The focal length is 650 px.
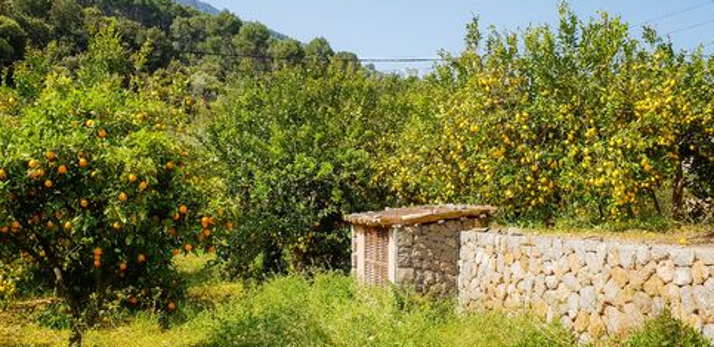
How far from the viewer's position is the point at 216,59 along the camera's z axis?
70.7m

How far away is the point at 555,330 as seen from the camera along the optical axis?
8.83 metres

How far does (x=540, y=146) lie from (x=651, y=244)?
519 cm

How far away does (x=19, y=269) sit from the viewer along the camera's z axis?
32.3 feet

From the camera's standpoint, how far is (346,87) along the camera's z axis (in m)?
23.4

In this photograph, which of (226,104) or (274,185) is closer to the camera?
(274,185)

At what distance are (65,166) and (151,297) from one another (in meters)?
5.03

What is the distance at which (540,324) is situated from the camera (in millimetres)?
9306

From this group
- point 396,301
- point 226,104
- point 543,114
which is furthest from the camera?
point 226,104

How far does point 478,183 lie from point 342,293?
388 centimetres

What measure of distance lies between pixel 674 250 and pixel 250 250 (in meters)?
10.8

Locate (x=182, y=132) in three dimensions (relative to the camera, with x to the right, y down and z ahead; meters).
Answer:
(-3.74, -0.89, 13.67)

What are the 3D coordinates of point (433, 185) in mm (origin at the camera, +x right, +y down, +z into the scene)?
(1752, 269, 14926)

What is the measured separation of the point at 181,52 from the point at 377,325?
61.0m

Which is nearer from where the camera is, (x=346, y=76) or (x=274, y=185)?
(x=274, y=185)

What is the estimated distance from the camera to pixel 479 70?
51.9 feet

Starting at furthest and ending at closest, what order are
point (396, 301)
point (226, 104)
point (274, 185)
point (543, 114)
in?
1. point (226, 104)
2. point (274, 185)
3. point (543, 114)
4. point (396, 301)

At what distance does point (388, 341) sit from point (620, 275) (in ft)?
9.85

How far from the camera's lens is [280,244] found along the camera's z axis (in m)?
16.0

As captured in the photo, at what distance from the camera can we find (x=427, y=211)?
470 inches

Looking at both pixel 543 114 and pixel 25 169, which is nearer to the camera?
pixel 25 169

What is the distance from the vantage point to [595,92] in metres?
13.0

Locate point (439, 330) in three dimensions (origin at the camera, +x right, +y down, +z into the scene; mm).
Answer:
(1228, 2337, 9752)
